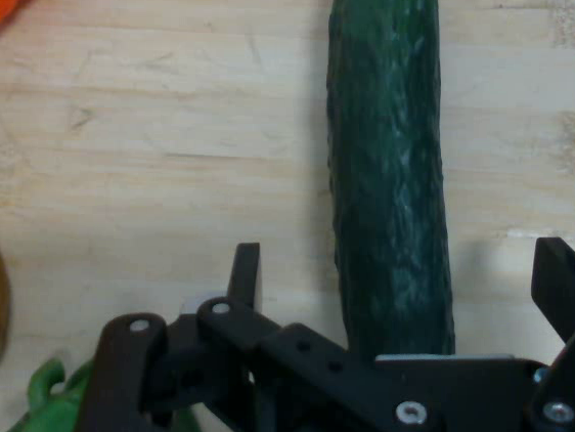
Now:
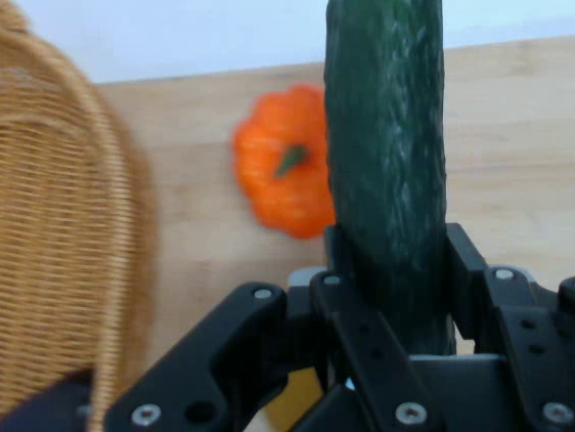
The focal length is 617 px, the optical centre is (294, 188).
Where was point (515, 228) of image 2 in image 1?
[243, 41]
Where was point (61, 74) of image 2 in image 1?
out of view
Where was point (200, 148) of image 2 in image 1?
out of view
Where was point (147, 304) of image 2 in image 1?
out of view
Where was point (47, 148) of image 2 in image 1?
out of view
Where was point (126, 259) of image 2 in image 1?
out of view
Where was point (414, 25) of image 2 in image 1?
moved
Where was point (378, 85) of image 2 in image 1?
moved
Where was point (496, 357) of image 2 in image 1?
on the gripper
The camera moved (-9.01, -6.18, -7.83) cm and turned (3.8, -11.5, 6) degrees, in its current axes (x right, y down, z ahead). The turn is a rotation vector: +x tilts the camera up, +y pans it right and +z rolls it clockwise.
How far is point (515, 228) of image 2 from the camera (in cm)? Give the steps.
In image 1: (243, 41)
Lens distortion: small
Corrected for the turn = (243, 41) rotated by (-3.8, 11.5, -6) degrees = (354, 83)
Shift in x = 354 - 515 = -161 px
Pixels from centre = 354 - 294 = 60 px
Depth = (focal length * move right - pixels from centre * move ahead) / shift = (617 * (-9.01) - 60 * (-7.83)) / (-161) = (-5559.17 - (-469.8)) / (-161) = -5089.37 / (-161) = 31.6 cm
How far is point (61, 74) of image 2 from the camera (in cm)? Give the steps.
In image 1: out of view, so can't triangulate
Depth ~ 34.1 cm
